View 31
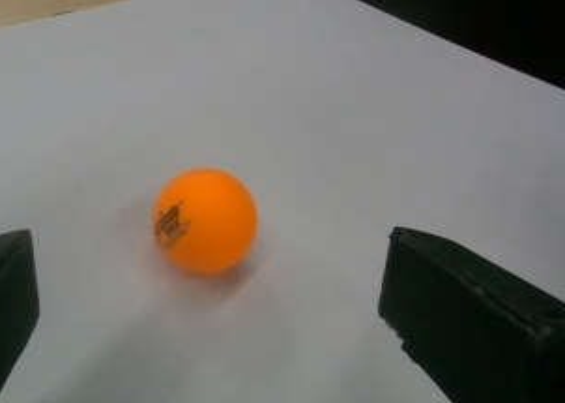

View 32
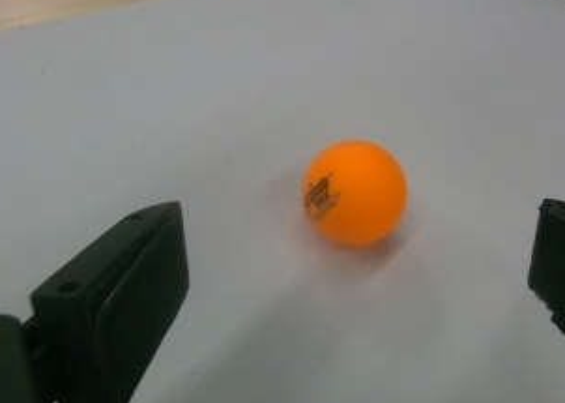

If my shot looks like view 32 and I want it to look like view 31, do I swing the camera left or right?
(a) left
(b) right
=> b
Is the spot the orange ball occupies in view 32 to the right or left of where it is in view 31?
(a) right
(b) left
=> a
